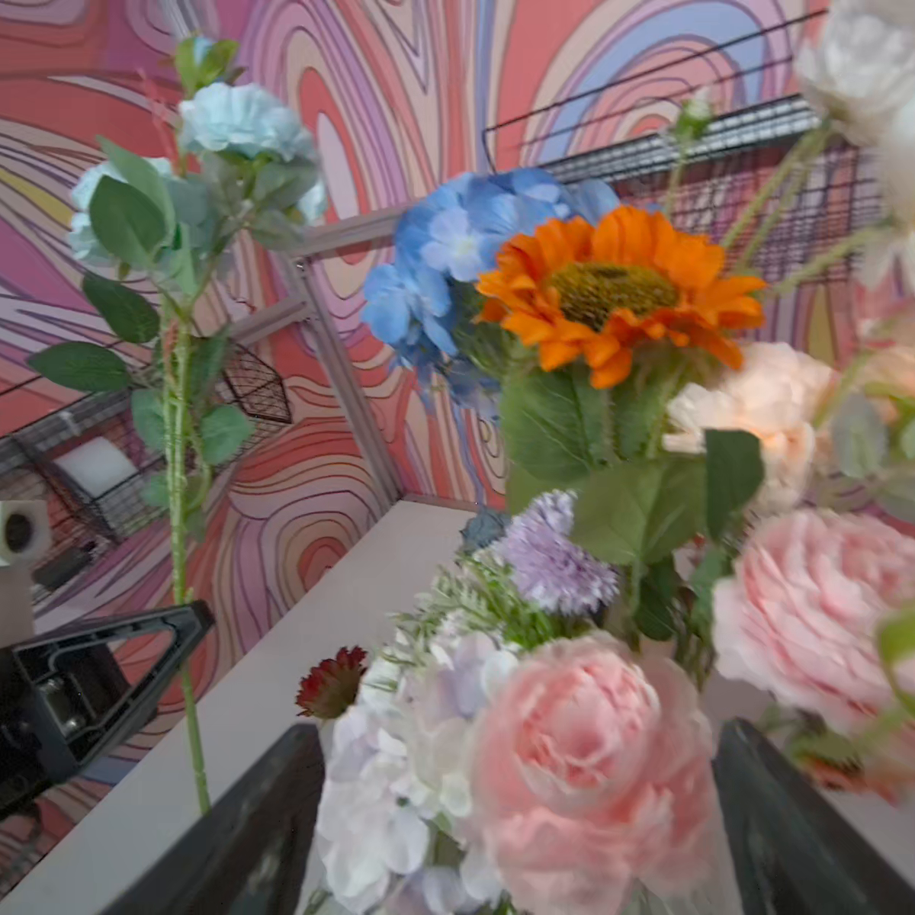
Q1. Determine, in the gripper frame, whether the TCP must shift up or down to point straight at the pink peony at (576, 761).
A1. Down

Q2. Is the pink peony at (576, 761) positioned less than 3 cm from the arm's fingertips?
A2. No

